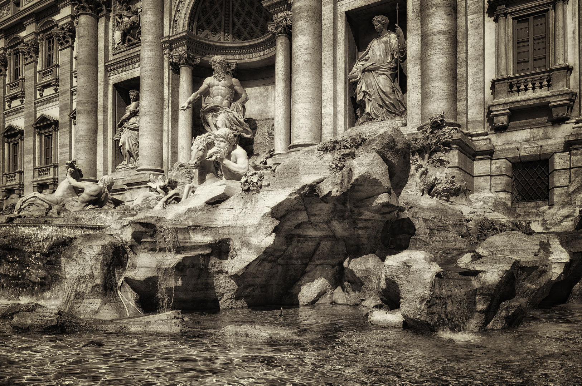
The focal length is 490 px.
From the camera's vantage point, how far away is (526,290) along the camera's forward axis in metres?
6.68

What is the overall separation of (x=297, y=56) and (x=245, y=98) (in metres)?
3.26

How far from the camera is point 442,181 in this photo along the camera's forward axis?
10.5 meters

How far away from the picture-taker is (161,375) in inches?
177

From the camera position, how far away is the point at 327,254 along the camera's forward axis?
338 inches

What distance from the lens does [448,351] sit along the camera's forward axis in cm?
535

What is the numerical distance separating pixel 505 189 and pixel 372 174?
5.81 m

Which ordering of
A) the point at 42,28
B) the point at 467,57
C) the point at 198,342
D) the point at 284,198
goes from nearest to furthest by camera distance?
the point at 198,342
the point at 284,198
the point at 467,57
the point at 42,28

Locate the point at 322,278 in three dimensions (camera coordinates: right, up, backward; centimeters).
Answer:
(56, -153, -867)

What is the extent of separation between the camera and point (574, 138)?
1073 cm

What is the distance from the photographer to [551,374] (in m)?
4.52

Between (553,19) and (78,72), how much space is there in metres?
17.4

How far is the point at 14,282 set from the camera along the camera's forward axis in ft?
28.0

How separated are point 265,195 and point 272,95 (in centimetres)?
1015

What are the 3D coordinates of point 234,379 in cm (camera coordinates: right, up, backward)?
(-51, -169, -442)

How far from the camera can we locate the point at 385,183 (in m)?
7.64

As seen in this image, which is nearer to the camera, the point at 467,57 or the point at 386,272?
the point at 386,272

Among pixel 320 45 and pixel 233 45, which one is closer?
pixel 320 45

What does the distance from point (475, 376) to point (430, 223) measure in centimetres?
449

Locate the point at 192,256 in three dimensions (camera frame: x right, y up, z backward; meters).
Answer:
(-1.59, -1.01, -7.82)

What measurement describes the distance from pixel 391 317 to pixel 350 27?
33.5 ft

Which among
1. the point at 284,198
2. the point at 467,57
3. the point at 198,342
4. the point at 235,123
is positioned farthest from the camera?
the point at 235,123
